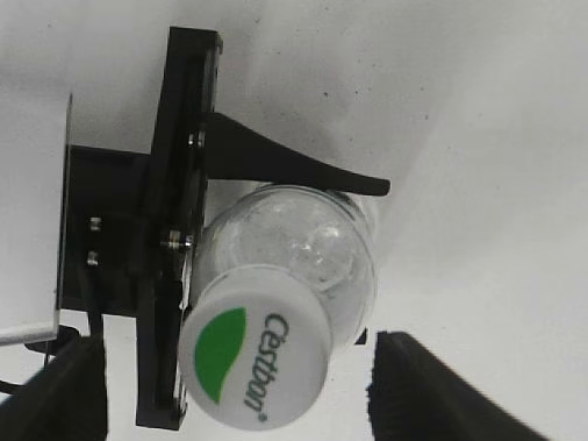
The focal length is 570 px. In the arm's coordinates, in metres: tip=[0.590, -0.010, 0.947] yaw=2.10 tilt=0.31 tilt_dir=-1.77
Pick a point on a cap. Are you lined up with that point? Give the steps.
Cap: at (255, 350)
Spot straight below the gripper: (240, 377)
Error right in the image ≈ 0.006 m
Error up in the image ≈ 0.009 m
Image right, in the arm's axes = (cos(yaw), sin(yaw)) = (cos(2.10), sin(2.10)) = (-0.505, 0.863)
Image up, in the arm's axes = (-sin(yaw), cos(yaw)) = (-0.863, -0.505)
Move = error right * image right + error up * image up = 0.006 * (-0.505, 0.863) + 0.009 * (-0.863, -0.505) = (-0.011, 0.001) m
New position = tip + move = (0.590, -0.010) + (-0.011, 0.001) = (0.579, -0.009) m
Length of the move = sqrt((-0.011)^2 + 0.001^2) = 0.011 m
Lined up (within 0.02 m)? 0.011 < 0.02, so yes
